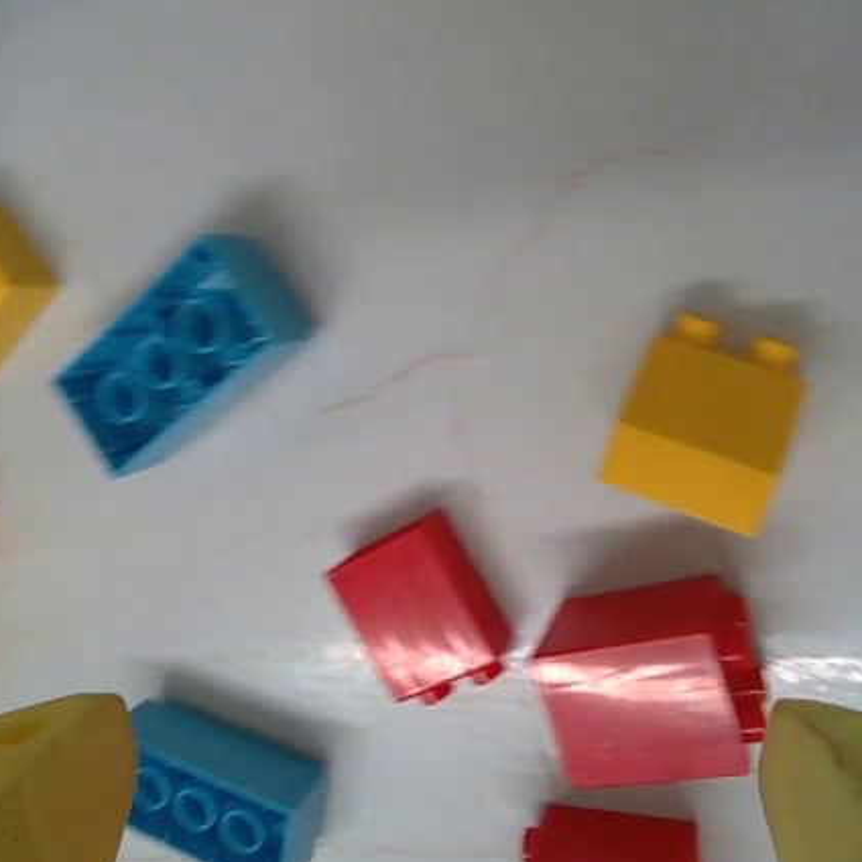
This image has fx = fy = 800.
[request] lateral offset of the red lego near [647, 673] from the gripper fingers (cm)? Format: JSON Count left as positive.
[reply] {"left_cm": -4.1}
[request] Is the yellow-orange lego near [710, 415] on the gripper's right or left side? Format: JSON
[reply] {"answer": "right"}
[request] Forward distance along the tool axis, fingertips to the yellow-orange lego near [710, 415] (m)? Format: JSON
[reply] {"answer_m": 0.070}
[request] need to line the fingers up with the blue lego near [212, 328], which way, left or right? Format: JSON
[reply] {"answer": "left"}
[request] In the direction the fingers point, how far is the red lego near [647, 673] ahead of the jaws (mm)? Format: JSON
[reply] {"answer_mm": 55}
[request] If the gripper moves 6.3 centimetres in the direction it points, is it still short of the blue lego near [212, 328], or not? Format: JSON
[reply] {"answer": true}
